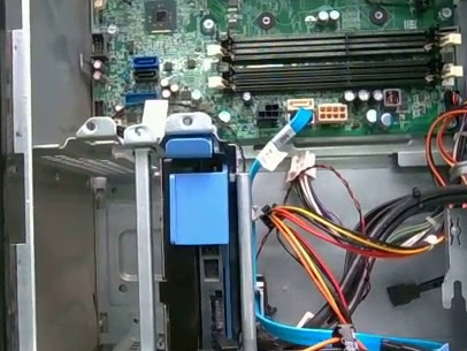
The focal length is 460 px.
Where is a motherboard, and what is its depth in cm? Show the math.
Location: (240, 17)
Edges: (93, 27), (452, 27)
Apparent span = 452 - 93 = 359 px
Real span ~ 23.6 cm
Depth = focal length * real span / apparent span = 460 * 23.6 / 359 = 30.2 cm
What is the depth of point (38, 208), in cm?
22.2
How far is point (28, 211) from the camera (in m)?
0.161
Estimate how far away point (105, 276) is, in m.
0.324
